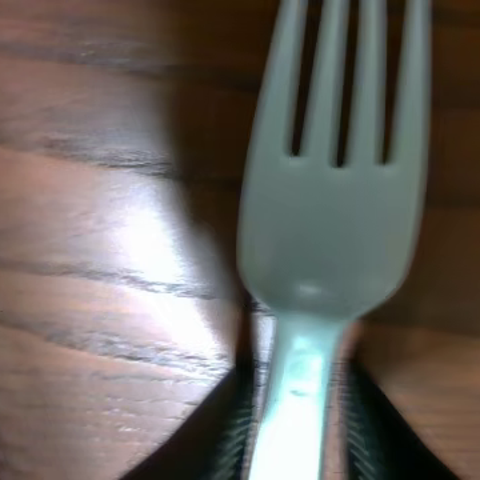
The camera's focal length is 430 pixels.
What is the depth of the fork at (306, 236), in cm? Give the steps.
True size ≈ 2.6 cm
Endpoints: (239, 230), (413, 246)
Size in the image = √((413 − 239)² + (246 − 230)²) = 175 px
Depth = focal length × true size ÷ size in the image = 430 × 2.6 ÷ 175 = 6.4 cm
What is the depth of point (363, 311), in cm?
7.1
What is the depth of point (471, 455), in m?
0.111
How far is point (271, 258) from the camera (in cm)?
6.5
